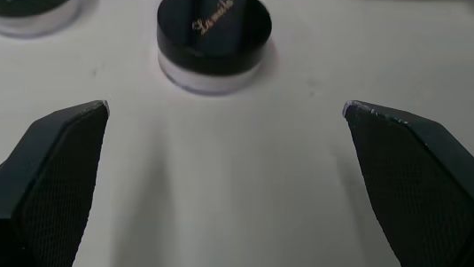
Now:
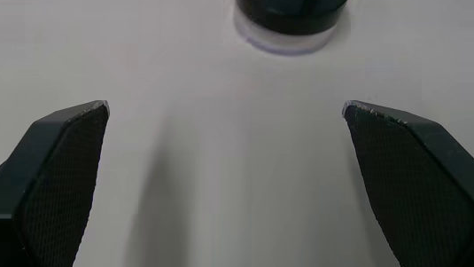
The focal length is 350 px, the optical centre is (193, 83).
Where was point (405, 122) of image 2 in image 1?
on the gripper
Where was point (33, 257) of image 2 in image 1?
on the gripper
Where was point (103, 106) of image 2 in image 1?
on the gripper
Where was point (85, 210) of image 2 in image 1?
on the gripper
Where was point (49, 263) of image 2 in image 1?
on the gripper
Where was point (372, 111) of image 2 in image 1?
on the gripper
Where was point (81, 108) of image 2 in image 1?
on the gripper
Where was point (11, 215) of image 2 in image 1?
on the gripper
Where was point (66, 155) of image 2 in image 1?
on the gripper
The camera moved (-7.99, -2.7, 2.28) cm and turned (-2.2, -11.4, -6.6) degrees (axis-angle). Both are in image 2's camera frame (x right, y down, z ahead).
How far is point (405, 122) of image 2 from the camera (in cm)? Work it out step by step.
In image 1: it moves with the camera, so can't triangulate
Depth by eye ≈ 7.4 cm
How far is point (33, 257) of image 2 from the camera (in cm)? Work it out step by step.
In image 1: it moves with the camera, so can't triangulate
Depth by eye ≈ 5.8 cm
